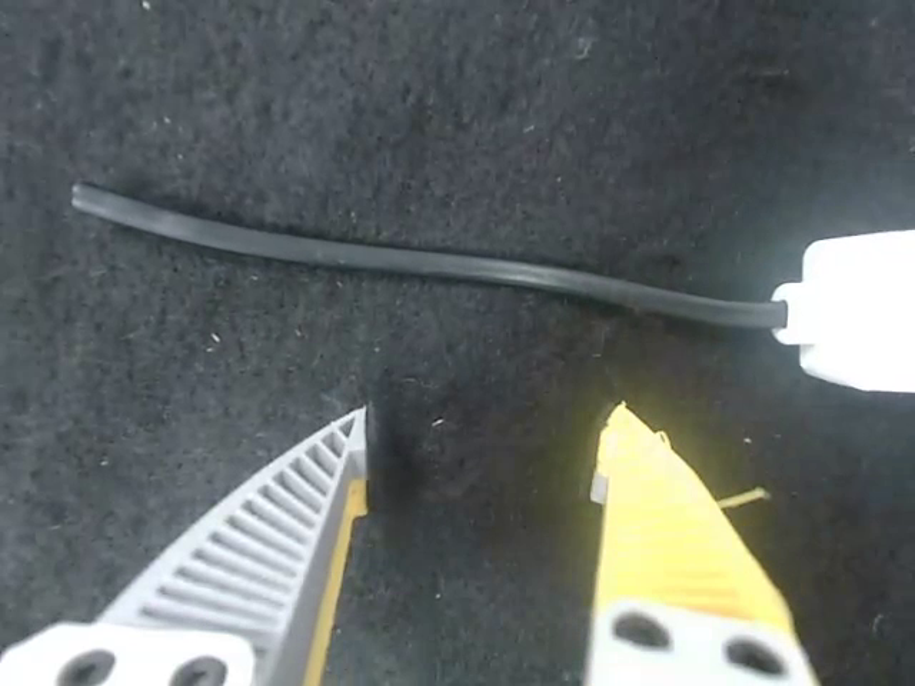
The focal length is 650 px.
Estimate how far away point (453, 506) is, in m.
0.131
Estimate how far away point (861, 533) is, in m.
0.135
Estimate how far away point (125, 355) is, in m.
0.124
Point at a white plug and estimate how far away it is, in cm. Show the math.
Location: (852, 300)
Opposite edges: (843, 237), (843, 385)
Apparent size = 385 − 237 = 148 px
Physical size ≈ 2.6 cm
Distance = focal length × physical size / apparent size = 650 × 2.6 / 148 = 11.4 cm
